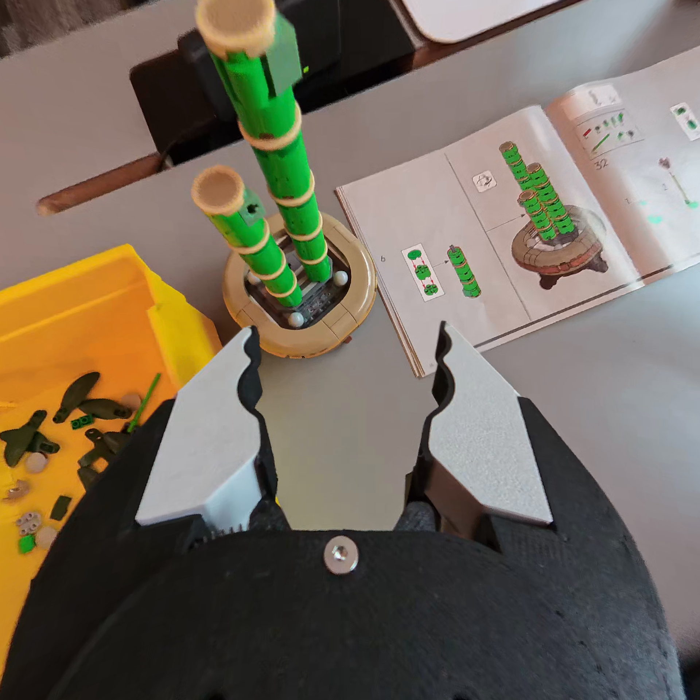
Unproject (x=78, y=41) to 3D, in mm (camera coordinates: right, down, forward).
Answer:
(-262, -298, 283)

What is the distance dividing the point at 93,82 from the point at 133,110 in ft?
0.169

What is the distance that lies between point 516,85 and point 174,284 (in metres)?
0.351

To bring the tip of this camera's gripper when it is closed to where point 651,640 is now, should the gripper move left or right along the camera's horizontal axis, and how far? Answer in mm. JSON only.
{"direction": "right", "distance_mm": 46}

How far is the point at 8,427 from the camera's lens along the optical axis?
23.1 centimetres

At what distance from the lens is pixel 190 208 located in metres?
0.257

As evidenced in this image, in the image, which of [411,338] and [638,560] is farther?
[411,338]

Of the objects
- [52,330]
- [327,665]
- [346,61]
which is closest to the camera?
[327,665]

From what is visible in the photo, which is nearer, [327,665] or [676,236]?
[327,665]

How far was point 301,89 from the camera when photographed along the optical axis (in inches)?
10.67

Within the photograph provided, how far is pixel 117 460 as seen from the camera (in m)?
0.071

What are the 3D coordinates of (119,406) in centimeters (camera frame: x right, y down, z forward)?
(-17.6, 4.3, 22.4)

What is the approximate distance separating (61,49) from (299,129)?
1.313 ft

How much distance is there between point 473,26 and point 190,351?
37.6cm

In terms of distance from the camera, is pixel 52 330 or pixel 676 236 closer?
pixel 52 330

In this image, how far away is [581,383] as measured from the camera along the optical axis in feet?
0.750

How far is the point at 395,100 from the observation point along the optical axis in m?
0.266

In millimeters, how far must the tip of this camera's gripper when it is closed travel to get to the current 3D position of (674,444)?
267

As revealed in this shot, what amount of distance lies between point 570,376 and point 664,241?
0.446 feet

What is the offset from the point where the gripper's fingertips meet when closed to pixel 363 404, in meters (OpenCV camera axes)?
(0.011, 0.057, 0.078)

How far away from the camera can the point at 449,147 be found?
256 millimetres

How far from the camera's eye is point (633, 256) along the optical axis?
0.237 meters

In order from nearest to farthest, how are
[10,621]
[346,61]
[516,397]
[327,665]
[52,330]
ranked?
[327,665] → [516,397] → [52,330] → [10,621] → [346,61]

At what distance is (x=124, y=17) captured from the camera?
28.6 centimetres

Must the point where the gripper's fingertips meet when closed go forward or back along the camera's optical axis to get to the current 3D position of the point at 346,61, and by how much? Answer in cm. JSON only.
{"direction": "forward", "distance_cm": 12.0}

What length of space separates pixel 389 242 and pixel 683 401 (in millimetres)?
258

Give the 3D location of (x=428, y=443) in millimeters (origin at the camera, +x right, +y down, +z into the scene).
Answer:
(20, 24, 74)
